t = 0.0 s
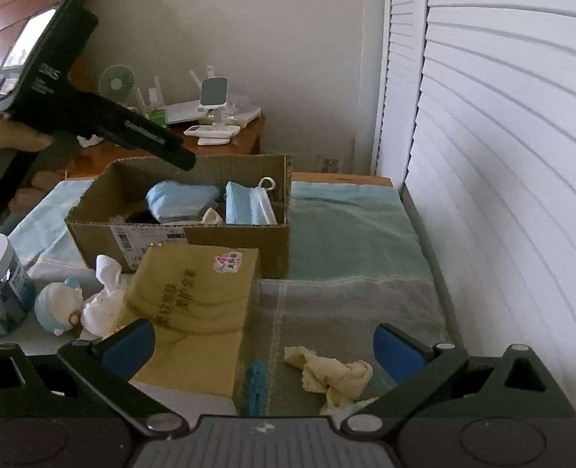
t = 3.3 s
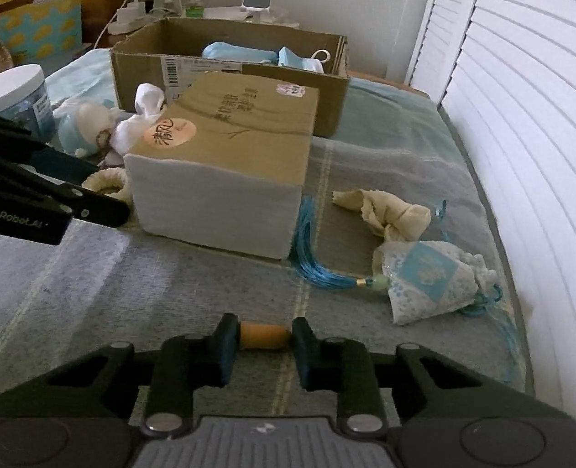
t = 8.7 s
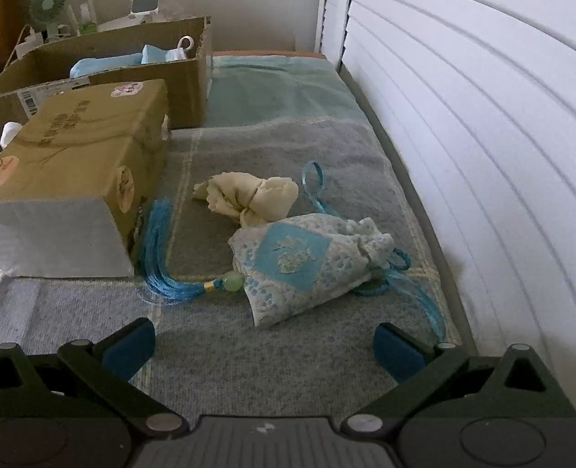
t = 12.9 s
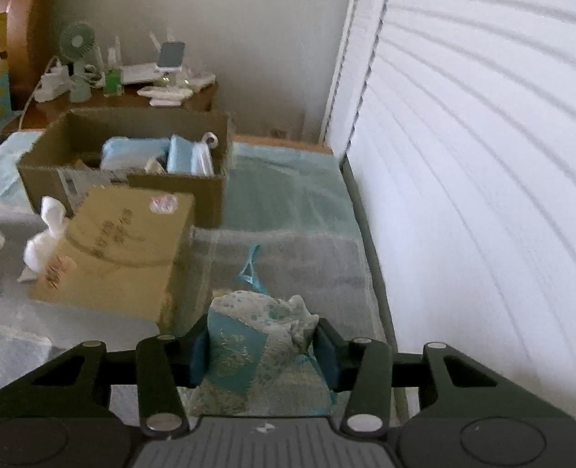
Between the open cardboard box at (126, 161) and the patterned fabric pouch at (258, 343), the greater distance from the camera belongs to the open cardboard box.
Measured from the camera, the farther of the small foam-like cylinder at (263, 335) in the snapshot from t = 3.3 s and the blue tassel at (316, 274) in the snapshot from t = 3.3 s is the blue tassel.
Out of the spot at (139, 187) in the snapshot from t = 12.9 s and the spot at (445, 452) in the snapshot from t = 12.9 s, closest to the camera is the spot at (445, 452) in the snapshot from t = 12.9 s.
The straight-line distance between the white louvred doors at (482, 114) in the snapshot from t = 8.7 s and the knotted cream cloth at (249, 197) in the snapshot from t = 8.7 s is 0.137 m.
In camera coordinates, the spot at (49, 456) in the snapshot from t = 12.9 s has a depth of 0.036 m.
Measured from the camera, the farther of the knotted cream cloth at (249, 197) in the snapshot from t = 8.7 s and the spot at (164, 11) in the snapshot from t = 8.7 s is the spot at (164, 11) in the snapshot from t = 8.7 s.
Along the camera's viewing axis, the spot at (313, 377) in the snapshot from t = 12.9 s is 0.226 m out.
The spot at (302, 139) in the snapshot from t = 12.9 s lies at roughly 1.054 m from the camera.
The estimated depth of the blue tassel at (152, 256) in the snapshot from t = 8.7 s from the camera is 0.171 m.
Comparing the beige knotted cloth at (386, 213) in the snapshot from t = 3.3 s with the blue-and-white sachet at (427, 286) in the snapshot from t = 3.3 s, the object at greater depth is the beige knotted cloth.
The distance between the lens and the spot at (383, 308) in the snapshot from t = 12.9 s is 0.306 m.
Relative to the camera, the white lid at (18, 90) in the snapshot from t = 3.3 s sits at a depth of 0.203 m.
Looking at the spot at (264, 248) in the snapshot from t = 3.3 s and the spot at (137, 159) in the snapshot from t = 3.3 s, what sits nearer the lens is the spot at (137, 159) in the snapshot from t = 3.3 s.
